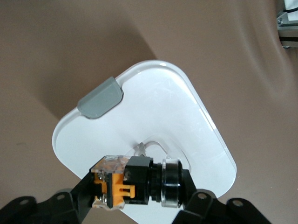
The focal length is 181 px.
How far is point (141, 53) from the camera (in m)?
0.384
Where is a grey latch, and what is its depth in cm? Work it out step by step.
Position in the image: (100, 97)
Opposite edges: (81, 114), (119, 86)
Span in pixels = √((119 − 81)² + (114 − 86)²) = 47 px
Actual span ≈ 6.6 cm
Distance = focal length × actual span ÷ span in pixels = 181 × 6.6 ÷ 47 = 25.4 cm
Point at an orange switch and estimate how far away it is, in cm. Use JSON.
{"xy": [133, 182], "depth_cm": 12.6}
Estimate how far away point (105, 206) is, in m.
0.129
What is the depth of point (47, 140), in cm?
42.4
